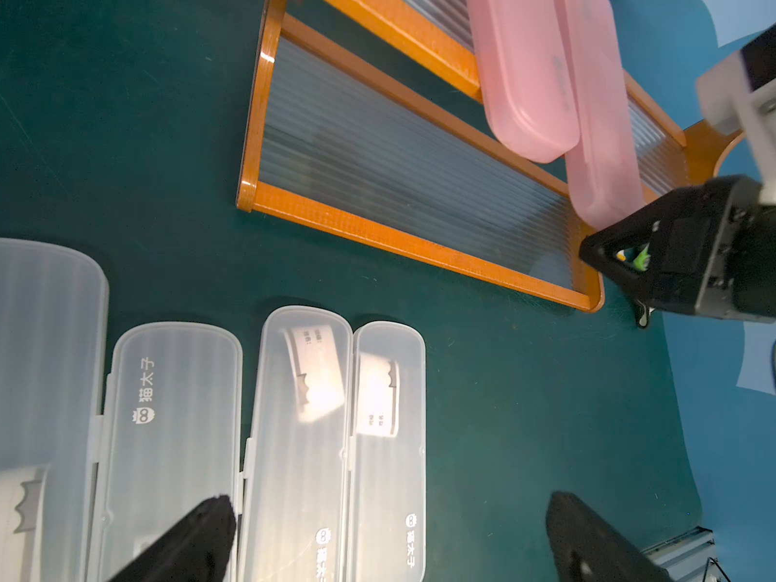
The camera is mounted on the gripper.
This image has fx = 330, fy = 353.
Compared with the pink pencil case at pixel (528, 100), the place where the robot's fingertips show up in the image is lower.
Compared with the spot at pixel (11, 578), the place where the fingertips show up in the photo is higher.
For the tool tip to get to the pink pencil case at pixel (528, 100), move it 0.076 meters right, 0.103 meters up and 0.151 meters forward.
